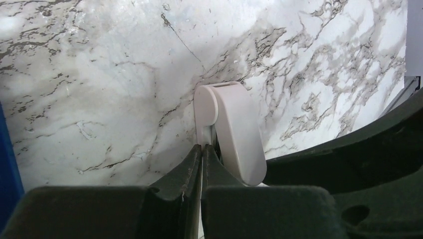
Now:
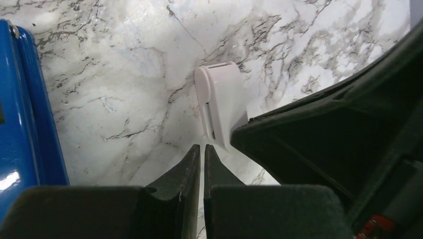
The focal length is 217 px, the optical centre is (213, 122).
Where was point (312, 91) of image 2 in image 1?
[312, 108]
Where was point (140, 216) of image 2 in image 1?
on the gripper
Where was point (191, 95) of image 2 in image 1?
[185, 117]
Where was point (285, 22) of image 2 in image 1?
[290, 35]
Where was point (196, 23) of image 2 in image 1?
[195, 35]
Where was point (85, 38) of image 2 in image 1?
[58, 50]
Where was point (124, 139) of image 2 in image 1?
[105, 170]
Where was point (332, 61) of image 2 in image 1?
[333, 77]
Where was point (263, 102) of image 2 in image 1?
[262, 122]
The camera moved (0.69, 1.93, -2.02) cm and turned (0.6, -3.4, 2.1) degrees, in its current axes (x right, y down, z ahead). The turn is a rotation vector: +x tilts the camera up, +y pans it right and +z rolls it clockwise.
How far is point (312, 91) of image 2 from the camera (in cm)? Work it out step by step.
In image 1: (312, 108)
Lens distortion: small
Corrected for the turn = (312, 108) rotated by (-0.6, 3.4, -2.1) degrees = (327, 106)
Shift in x = 327 - 312 = 15 px
Pixels from centre = 327 - 213 = 114 px
Depth = (focal length · move right - pixels from centre · move ahead) / shift = (217 · 0.69 - 114 · (-2.02)) / 15 = (149.73 - (-230.28)) / 15 = 380.01 / 15 = 25.3 cm
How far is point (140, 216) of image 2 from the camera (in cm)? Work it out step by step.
In image 1: it moves with the camera, so can't triangulate
Depth ≈ 3.7 cm
